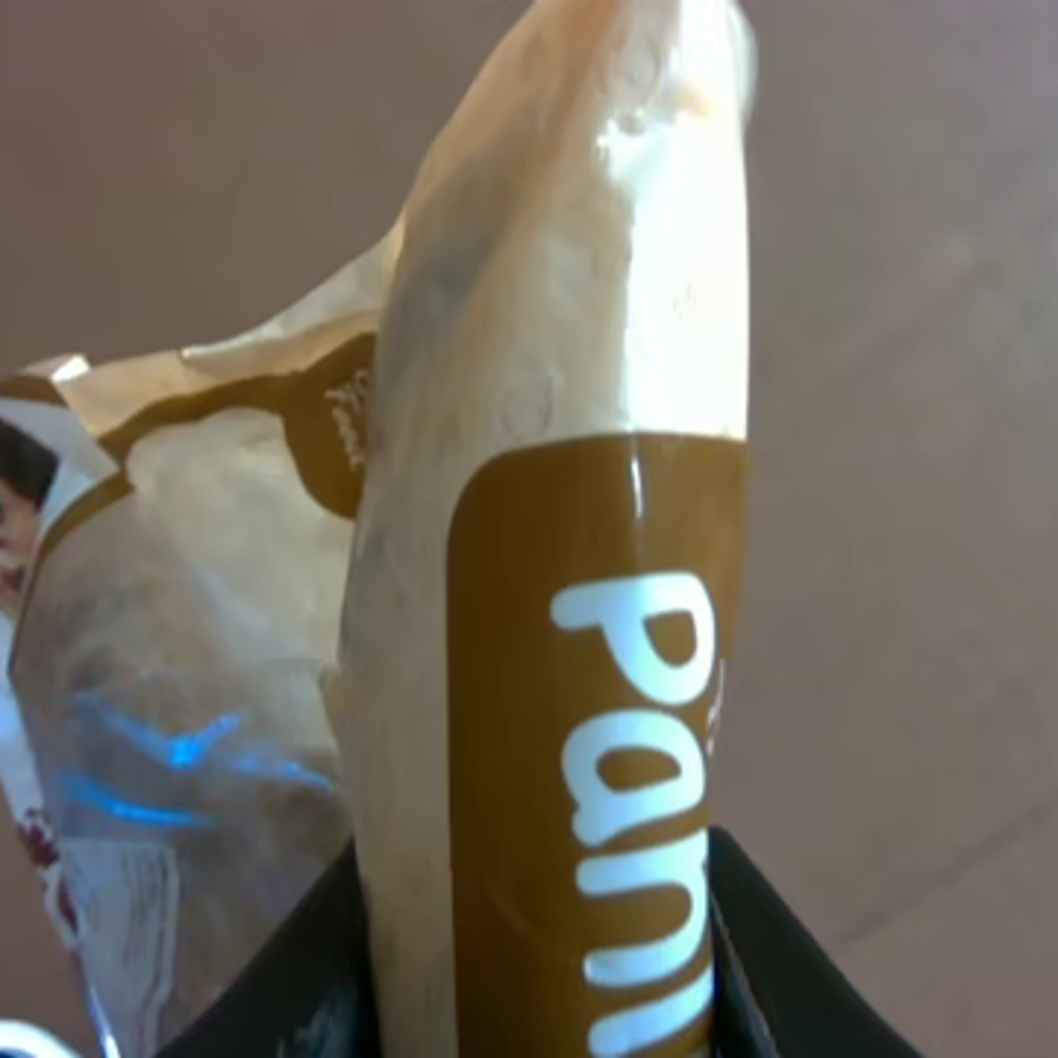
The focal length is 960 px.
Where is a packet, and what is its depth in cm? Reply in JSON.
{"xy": [551, 512], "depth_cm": 6.6}
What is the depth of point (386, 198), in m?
0.334
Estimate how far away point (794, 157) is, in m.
0.278
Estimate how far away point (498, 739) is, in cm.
6.7
